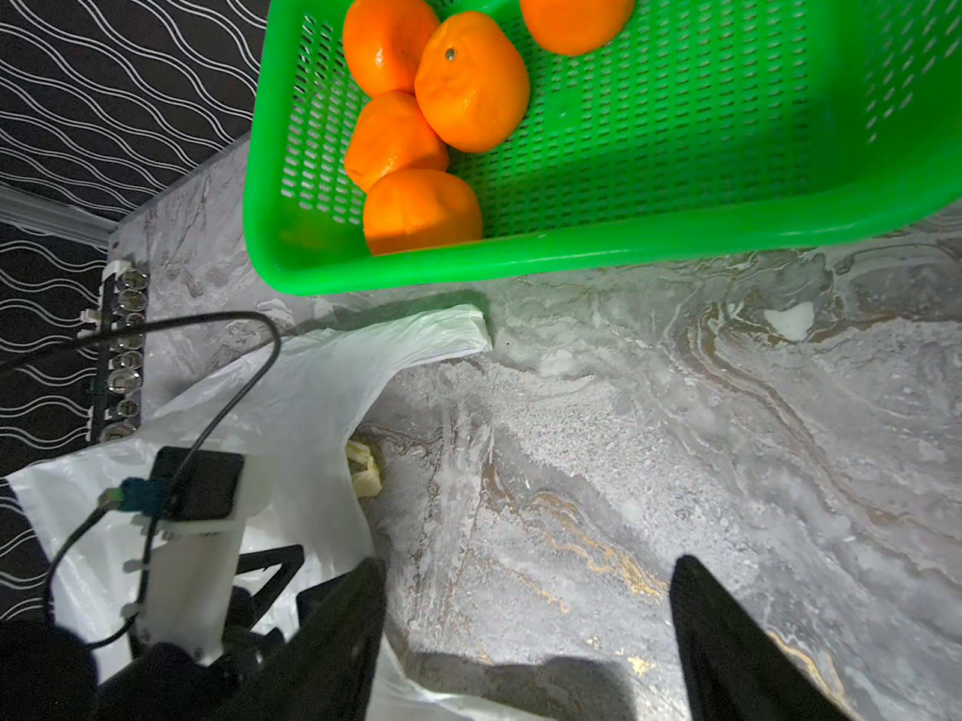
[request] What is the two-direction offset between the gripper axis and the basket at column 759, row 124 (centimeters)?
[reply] 12.7 centimeters to the right, 9.4 centimeters up
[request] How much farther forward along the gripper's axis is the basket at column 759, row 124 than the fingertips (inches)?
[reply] approximately 7.7 inches
